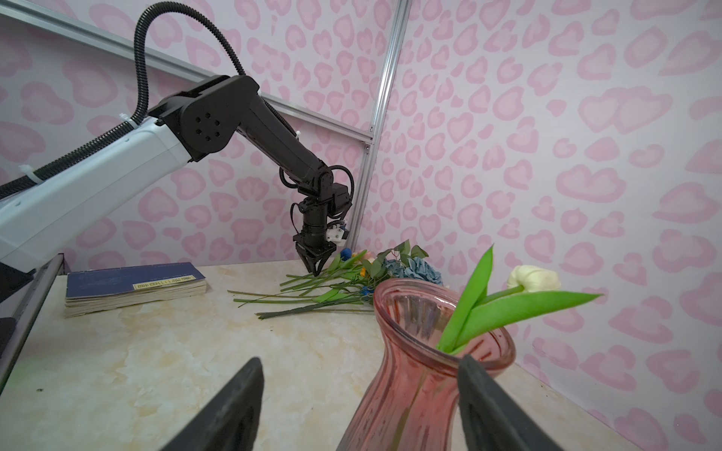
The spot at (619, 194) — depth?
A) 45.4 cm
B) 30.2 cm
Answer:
A)
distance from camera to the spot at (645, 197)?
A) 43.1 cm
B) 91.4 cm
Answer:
A)
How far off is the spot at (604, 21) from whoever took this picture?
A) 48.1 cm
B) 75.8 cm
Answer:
A)
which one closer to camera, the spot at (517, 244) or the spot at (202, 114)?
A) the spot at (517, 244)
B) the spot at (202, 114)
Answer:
B)
